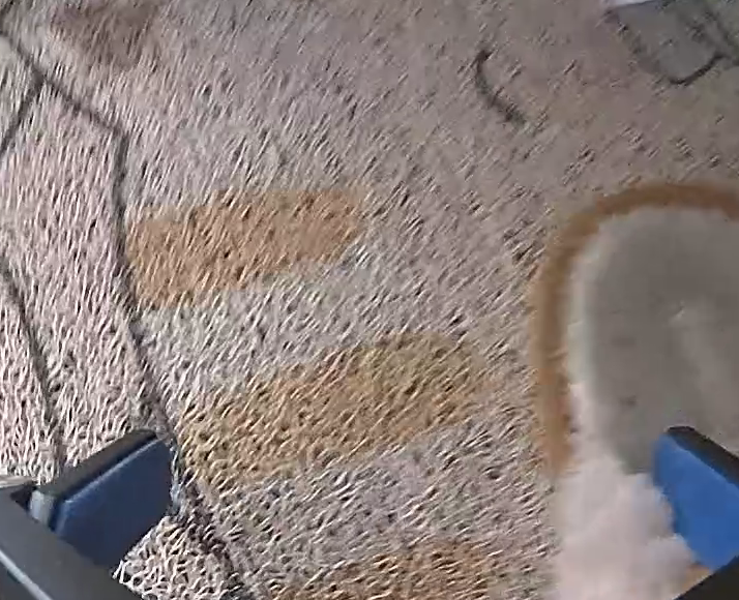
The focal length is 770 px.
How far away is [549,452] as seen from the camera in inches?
7.28

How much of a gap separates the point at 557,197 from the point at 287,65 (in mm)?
85

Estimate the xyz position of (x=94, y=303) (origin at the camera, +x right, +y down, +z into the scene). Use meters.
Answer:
(-0.070, 0.001, 0.189)

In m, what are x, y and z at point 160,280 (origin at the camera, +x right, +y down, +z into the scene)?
(-0.053, -0.005, 0.192)

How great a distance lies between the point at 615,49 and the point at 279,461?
0.156 metres

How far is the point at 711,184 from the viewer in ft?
0.691

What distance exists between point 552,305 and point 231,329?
8.1 centimetres

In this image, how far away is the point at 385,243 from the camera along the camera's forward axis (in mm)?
199

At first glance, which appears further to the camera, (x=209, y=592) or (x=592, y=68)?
(x=592, y=68)

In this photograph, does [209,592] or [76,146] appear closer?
[209,592]

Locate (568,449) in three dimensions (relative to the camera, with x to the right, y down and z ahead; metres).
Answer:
(0.049, 0.037, 0.185)

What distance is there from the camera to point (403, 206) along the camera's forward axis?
0.662 feet

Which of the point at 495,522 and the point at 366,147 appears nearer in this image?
the point at 495,522

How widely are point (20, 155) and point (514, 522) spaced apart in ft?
0.538

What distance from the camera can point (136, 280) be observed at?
192 mm

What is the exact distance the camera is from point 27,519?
0.291ft

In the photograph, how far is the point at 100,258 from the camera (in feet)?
0.633

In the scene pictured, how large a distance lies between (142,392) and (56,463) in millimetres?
28

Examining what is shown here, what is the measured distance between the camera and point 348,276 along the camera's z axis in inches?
7.69

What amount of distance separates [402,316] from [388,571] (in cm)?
6.3

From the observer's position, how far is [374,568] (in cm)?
17.4
